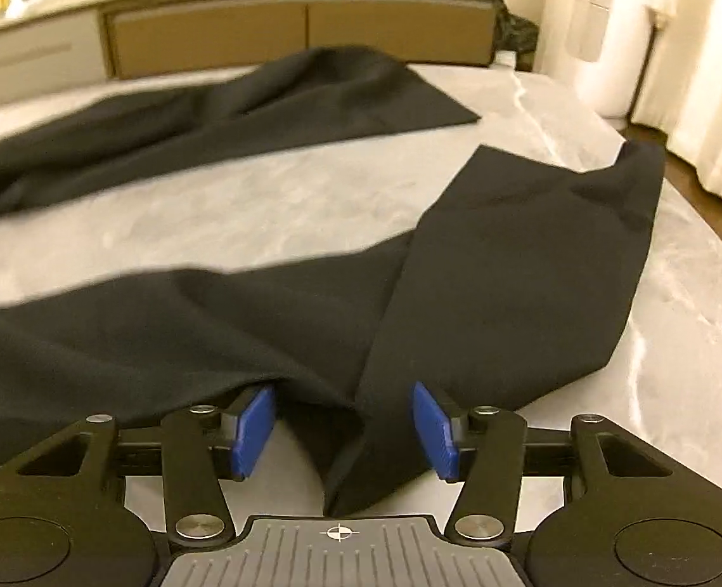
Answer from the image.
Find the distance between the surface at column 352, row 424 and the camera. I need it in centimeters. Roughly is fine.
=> Around 15 cm.
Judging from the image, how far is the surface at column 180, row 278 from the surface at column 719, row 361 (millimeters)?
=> That's roughly 283 mm.
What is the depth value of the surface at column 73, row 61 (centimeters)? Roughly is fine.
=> Roughly 110 cm.
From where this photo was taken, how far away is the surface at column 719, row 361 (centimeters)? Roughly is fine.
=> 21 cm, roughly.
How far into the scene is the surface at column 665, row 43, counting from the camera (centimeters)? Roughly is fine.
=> Approximately 128 cm.
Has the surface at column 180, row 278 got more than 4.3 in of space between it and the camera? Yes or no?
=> Yes
